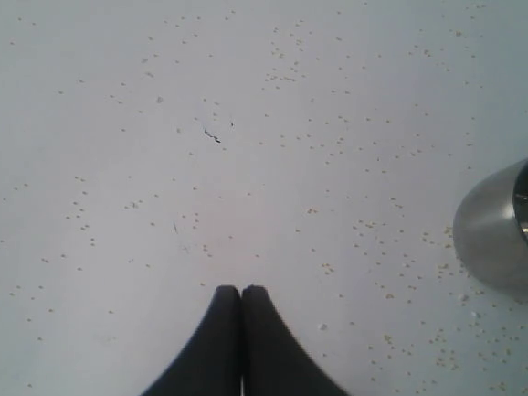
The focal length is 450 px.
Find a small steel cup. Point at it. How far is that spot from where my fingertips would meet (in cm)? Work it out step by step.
Where the fingertips would meet: at (240, 319), depth ~ 12.0 cm
Small steel cup: at (490, 226), depth ~ 23.5 cm
Ahead = object depth - fingertip depth = 23.5 - 12.0 = 11.5 cm
Right of the fingertips ~ 13.1 cm
Down from the fingertips ~ -1.8 cm
Total distance = sqrt(ahead**2 + right**2 + down**2) = sqrt(11.5**2 + 13.1**2 + (-1.8)**2) = 17.5 cm
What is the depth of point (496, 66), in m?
0.326
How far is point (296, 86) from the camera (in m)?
0.327
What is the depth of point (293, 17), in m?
0.343
